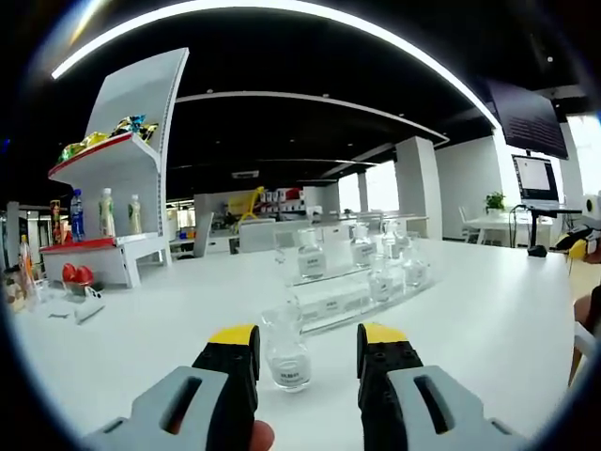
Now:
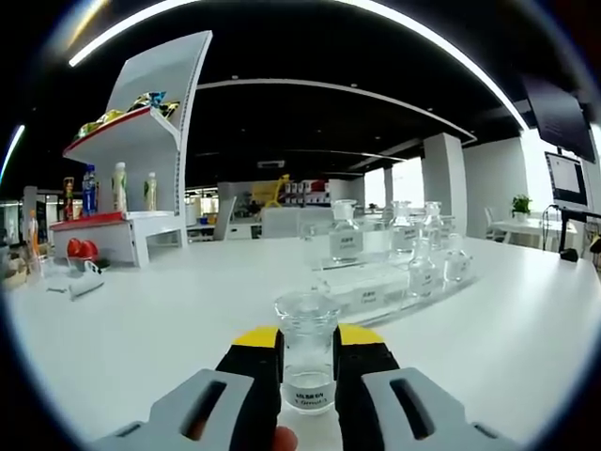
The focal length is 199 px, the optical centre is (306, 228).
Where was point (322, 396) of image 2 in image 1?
[298, 375]
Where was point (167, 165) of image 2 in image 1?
[149, 187]
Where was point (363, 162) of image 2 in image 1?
[337, 168]
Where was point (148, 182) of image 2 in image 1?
[132, 205]
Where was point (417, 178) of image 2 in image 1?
[391, 182]
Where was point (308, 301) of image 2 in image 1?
[284, 311]
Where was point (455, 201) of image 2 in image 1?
[429, 202]
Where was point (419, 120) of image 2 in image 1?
[391, 126]
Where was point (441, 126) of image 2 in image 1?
[413, 130]
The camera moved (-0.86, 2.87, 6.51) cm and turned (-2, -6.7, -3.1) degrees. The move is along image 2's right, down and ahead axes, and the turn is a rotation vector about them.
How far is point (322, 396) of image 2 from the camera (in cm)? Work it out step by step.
Same point in image 1: (298, 375)
Lens distortion: too large to triangulate
Estimated depth ≈ 8.6 cm
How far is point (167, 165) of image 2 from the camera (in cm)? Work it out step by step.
Same point in image 1: (149, 187)
Lens distortion: too large to triangulate
Estimated depth ≈ 69.9 cm
